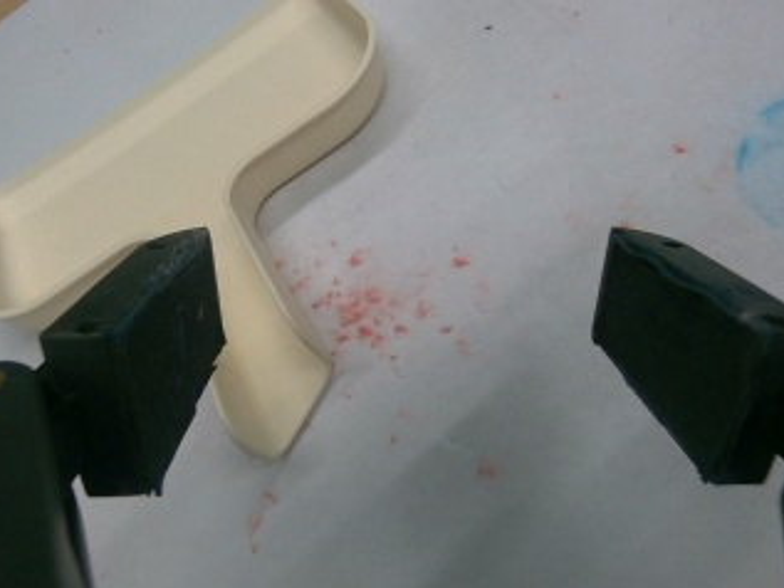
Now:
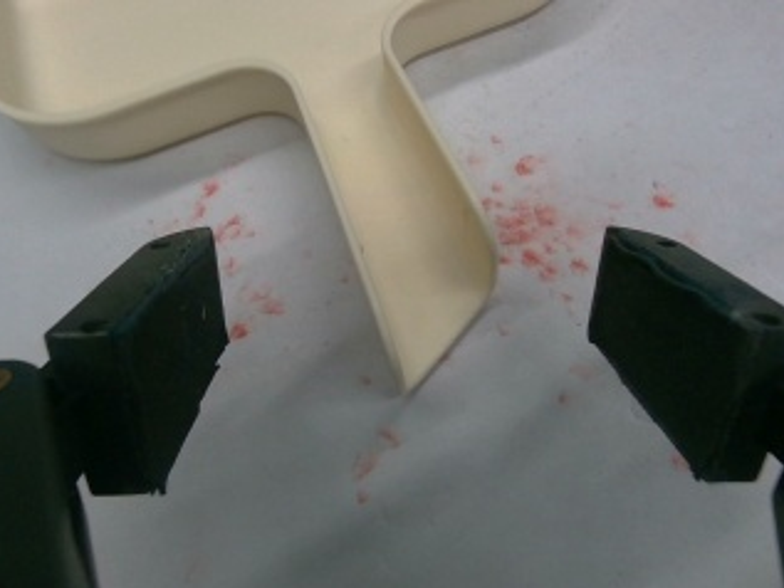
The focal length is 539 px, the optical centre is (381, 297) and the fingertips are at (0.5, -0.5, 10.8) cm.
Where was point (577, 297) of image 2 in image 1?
[401, 355]
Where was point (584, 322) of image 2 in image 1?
[410, 373]
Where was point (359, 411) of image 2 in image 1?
[248, 481]
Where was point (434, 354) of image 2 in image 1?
[296, 425]
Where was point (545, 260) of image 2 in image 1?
[374, 331]
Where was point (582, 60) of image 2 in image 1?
[394, 161]
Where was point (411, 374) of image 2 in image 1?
[281, 444]
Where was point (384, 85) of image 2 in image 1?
[232, 235]
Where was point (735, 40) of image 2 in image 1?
[508, 115]
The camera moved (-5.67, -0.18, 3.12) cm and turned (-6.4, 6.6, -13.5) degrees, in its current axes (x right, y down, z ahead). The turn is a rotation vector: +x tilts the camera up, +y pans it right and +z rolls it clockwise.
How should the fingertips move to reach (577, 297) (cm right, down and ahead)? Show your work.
In image 1: (401, 355)
Lens distortion: small
Without the rotation = (401, 355) rotated by (6.4, -6.6, 13.5) degrees = (332, 291)
Shift in x = 332 - 577 = -245 px
Pixels from centre = 332 - 381 = -49 px
Depth = (focal length * move right - pixels from centre * move ahead) / shift = (539 * (-5.67) - (-49) * 3.12) / (-245) = (-3056.13 - (-152.88)) / (-245) = -2903.25 / (-245) = 11.8 cm
Right of the camera = (x - centre x) * depth / focal length = (577 - 381) * 11.8 / 539 = 4.3 cm
Down from the camera = (y - centre y) * depth / focal length = (297 - 297) * 11.8 / 539 = 0.0 cm
Offset = (right, down, depth) - fingertips = (4.3, 0.0, 11.8) - (0.5, -0.5, 10.8) = (3.8, 0.5, 1.0) cm
Between the fingers? maybe
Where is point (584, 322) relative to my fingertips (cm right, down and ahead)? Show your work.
In image 1: (410, 373)
Lens distortion: small
Without the rotation = (410, 373) rotated by (6.4, -6.6, 13.5) degrees = (337, 310)
Shift in x = 337 - 584 = -247 px
Pixels from centre = 337 - 381 = -44 px
Depth = (focal length * move right - pixels from centre * move ahead) / shift = (539 * (-5.67) - (-44) * 3.12) / (-247) = (-3056.13 - (-137.28)) / (-247) = -2918.85 / (-247) = 11.8 cm
Right of the camera = (x - centre x) * depth / focal length = (584 - 381) * 11.8 / 539 = 4.4 cm
Down from the camera = (y - centre y) * depth / focal length = (322 - 297) * 11.8 / 539 = 0.5 cm
Offset = (right, down, depth) - fingertips = (4.4, 0.5, 11.8) - (0.5, -0.5, 10.8) = (3.9, 1.0, 1.0) cm
Between the fingers? maybe
